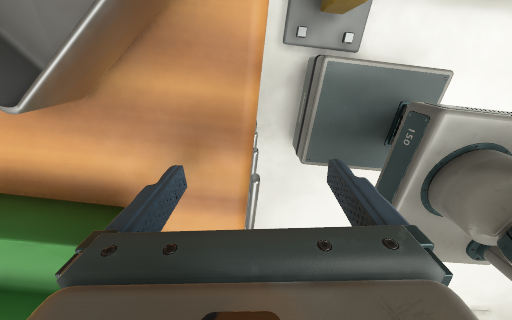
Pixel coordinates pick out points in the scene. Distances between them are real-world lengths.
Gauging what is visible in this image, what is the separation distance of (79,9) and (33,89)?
0.205ft

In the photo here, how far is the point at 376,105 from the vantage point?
0.80m

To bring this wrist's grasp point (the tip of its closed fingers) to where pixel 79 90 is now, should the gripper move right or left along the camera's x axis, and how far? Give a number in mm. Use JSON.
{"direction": "left", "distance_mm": 116}

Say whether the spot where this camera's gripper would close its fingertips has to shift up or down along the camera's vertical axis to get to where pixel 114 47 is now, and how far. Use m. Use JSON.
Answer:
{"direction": "up", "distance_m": 0.078}

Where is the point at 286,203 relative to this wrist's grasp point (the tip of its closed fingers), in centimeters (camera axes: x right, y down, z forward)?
(19.1, 26.1, 114.1)

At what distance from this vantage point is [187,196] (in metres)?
0.20

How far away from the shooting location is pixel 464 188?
1.125 feet

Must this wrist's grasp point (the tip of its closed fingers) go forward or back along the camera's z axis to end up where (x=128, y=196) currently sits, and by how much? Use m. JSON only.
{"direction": "forward", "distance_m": 0.031}

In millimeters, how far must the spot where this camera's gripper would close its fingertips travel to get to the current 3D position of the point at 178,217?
98

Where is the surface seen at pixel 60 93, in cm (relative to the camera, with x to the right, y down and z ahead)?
(-11.6, -3.9, 12.4)

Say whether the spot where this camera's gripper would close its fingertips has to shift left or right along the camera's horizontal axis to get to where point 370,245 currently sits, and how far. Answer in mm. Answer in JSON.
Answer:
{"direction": "right", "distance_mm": 37}

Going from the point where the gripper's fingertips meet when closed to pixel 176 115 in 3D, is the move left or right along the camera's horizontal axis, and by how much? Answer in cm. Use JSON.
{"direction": "left", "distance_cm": 6.2}

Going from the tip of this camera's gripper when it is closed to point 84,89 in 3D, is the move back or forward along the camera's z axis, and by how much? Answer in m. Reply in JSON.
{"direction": "back", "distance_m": 0.022}

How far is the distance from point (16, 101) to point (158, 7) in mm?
96

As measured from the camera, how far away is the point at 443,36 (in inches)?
36.41

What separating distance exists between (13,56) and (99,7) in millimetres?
93

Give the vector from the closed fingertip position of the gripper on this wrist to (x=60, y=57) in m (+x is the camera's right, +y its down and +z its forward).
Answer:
(-0.094, -0.060, -0.063)

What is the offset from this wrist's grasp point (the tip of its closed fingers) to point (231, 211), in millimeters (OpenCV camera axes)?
(-23, 39, 39)

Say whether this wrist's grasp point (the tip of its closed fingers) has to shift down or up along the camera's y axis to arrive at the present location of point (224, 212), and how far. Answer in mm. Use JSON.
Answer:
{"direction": "down", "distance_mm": 41}

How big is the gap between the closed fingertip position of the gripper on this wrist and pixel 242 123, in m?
0.04
